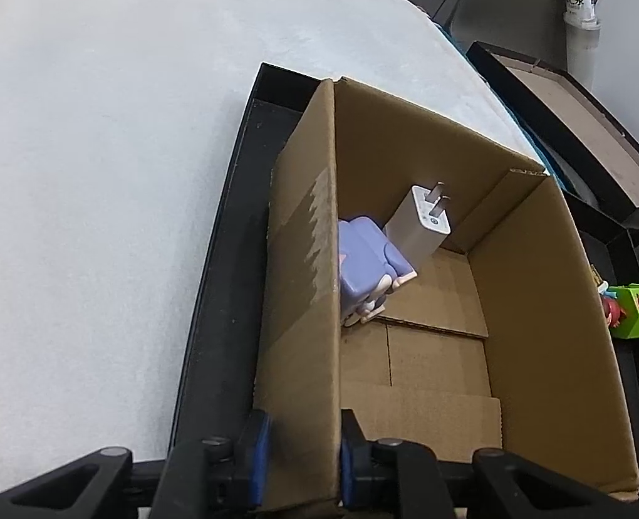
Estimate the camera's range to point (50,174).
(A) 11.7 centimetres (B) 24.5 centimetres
B
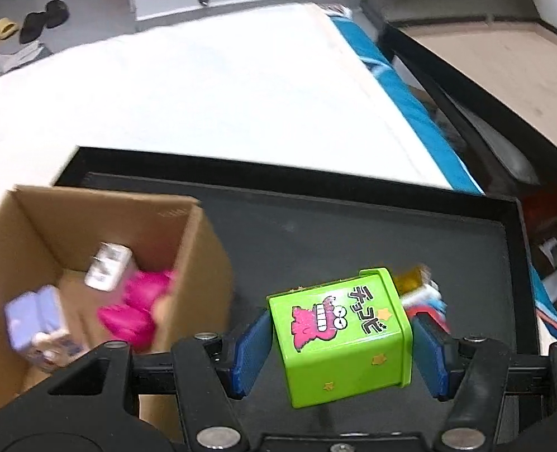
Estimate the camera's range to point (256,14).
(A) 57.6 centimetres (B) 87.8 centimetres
A
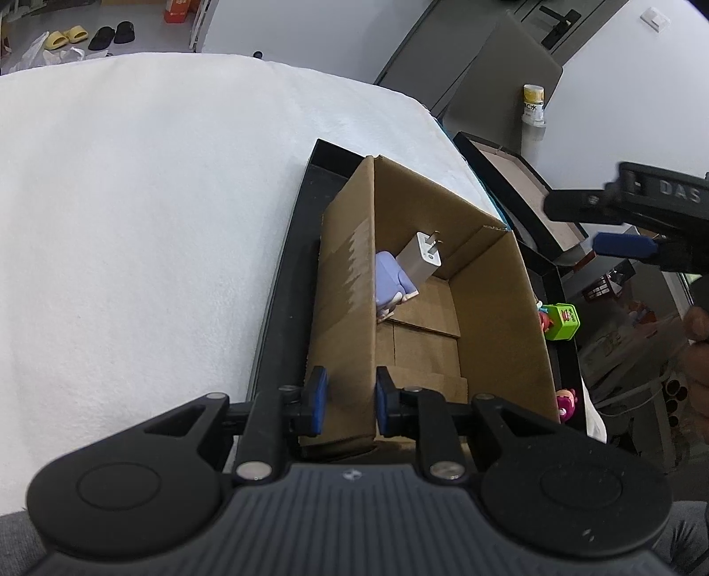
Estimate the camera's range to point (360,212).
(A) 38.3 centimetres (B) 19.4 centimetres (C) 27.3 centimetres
B
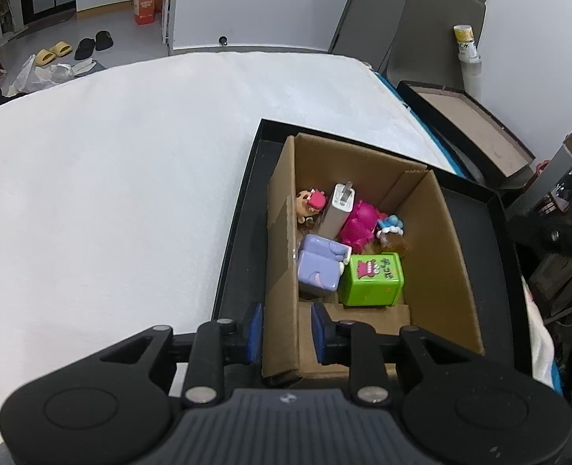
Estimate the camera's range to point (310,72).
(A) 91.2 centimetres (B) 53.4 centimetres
B
